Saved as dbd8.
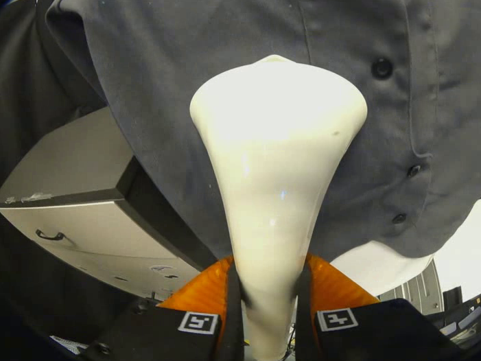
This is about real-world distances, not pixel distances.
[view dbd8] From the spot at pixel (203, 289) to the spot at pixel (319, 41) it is 16.7cm.
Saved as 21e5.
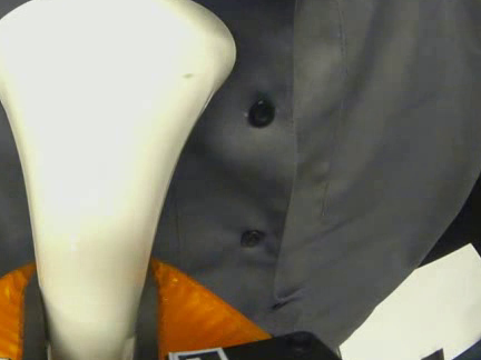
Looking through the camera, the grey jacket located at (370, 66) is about 22.6cm away.
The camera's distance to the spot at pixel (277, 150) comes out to 22.9cm.
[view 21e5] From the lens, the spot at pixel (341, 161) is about 26.2cm away.
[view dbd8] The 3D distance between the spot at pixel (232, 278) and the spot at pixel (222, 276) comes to 0.6cm.
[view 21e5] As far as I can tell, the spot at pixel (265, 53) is 19.5cm from the camera.
